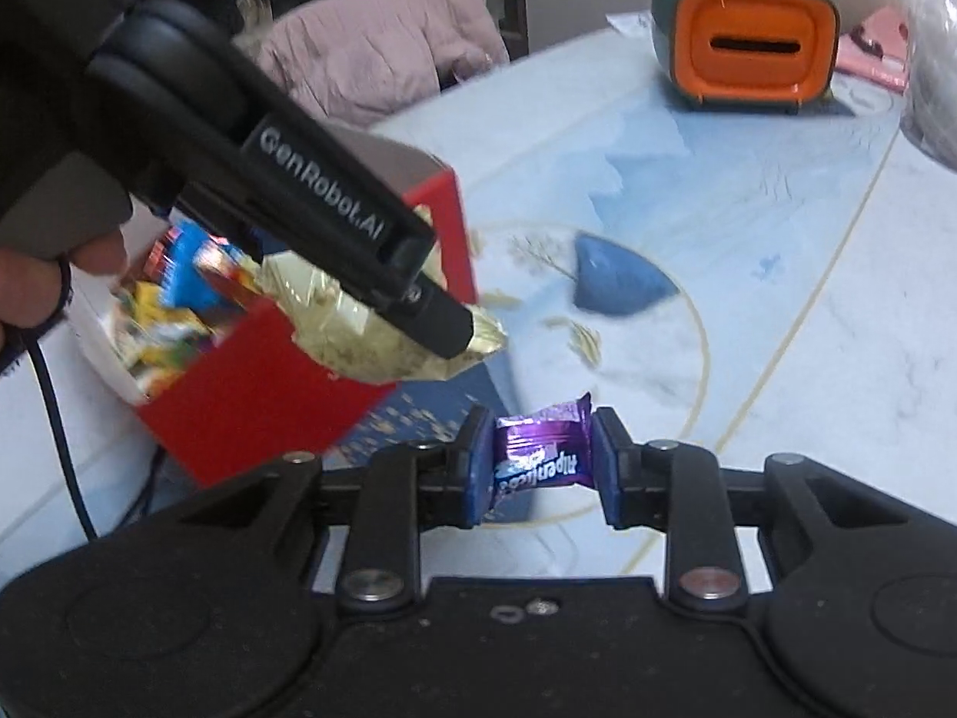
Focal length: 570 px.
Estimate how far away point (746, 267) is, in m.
0.395
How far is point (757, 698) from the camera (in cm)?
4.0
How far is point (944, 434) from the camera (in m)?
0.274
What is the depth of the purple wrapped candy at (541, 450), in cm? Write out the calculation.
True size ≈ 1.9 cm
Edges: (534, 413), (548, 487)
Size in pixels = √((548 - 534)² + (487 - 413)²) = 75 px
Distance = focal length · true size / size in pixels = 570 · 1.9 / 75 = 14.4 cm
